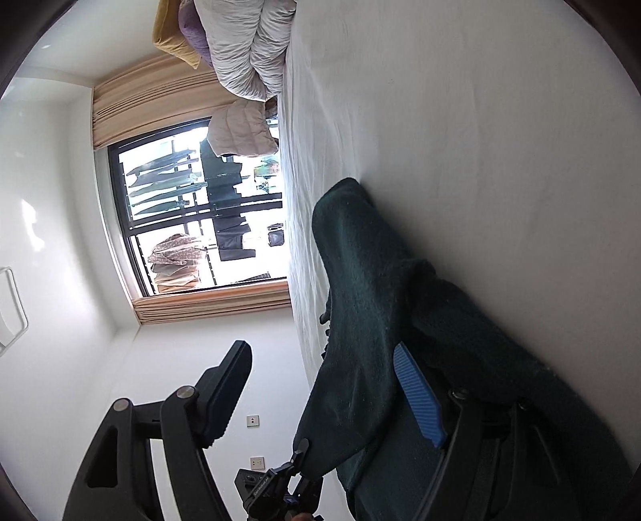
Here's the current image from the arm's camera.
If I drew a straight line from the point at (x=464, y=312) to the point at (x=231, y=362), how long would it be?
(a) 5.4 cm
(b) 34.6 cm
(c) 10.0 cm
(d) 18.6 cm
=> c
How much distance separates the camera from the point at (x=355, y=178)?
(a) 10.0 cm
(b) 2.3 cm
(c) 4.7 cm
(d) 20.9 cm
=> d
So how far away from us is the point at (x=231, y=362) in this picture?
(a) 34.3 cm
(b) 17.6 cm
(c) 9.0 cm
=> c
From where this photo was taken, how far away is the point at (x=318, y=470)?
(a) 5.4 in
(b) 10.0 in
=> b
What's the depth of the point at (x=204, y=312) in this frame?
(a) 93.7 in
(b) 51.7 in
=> a
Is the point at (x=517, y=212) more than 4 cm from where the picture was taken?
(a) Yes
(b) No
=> a
